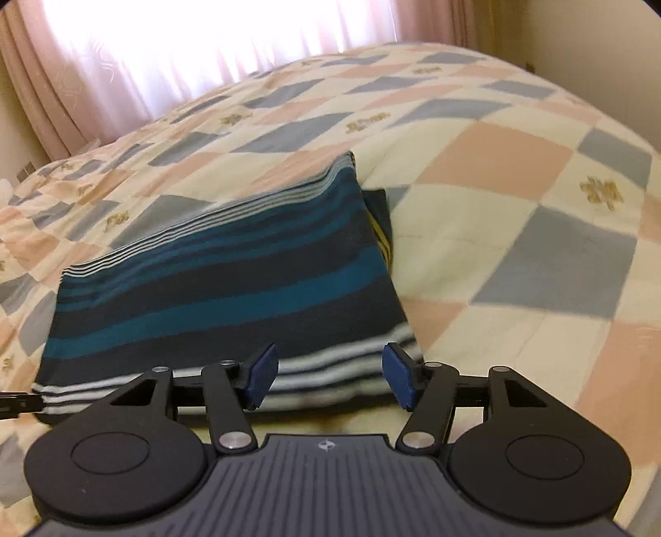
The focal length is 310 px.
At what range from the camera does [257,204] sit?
335 millimetres

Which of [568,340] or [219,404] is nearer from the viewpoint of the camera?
[219,404]

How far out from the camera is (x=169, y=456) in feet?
0.160

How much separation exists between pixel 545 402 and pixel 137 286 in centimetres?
36.3

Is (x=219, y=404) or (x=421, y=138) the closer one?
(x=219, y=404)

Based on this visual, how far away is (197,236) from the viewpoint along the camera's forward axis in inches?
12.90

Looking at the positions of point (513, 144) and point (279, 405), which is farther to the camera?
point (513, 144)

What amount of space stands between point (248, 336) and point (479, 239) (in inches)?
8.34

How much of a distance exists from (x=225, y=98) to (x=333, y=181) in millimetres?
699

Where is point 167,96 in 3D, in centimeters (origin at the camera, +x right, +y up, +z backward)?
(-84.9, 98.4, -125.1)

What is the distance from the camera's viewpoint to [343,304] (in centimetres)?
23.1

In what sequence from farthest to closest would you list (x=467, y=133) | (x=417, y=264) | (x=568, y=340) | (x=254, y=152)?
(x=254, y=152) > (x=467, y=133) > (x=417, y=264) > (x=568, y=340)

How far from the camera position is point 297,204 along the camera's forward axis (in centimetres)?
31.2

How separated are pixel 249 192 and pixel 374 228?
226 millimetres

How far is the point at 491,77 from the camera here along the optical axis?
0.506 meters

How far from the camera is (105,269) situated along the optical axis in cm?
35.3

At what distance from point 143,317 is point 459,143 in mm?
385

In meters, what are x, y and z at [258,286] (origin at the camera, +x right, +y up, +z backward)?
(-0.061, -0.002, -0.264)

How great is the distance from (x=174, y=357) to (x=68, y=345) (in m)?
0.211

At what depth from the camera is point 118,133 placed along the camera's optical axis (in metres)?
1.298

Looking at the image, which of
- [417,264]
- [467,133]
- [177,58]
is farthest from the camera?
[177,58]

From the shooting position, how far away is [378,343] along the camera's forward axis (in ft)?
0.678

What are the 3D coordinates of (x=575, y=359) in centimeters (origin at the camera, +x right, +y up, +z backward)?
(18.3, -5.7, -17.4)
